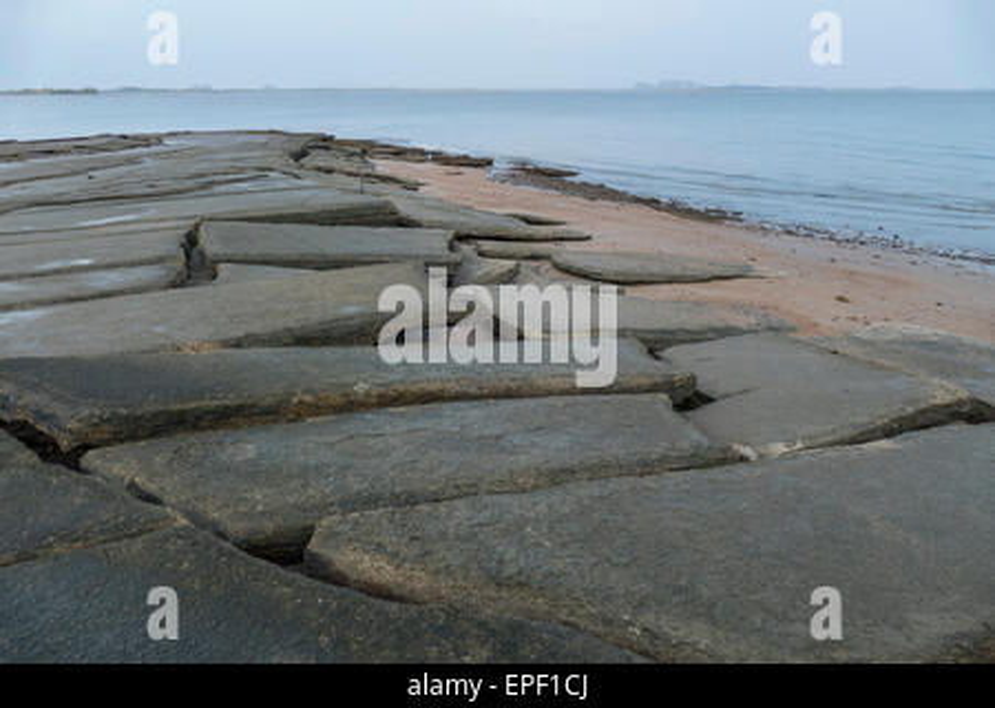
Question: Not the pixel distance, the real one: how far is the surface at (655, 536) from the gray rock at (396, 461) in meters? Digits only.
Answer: 0.86

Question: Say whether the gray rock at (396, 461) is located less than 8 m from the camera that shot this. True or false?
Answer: true

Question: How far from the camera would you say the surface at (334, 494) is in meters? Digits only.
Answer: 3.46

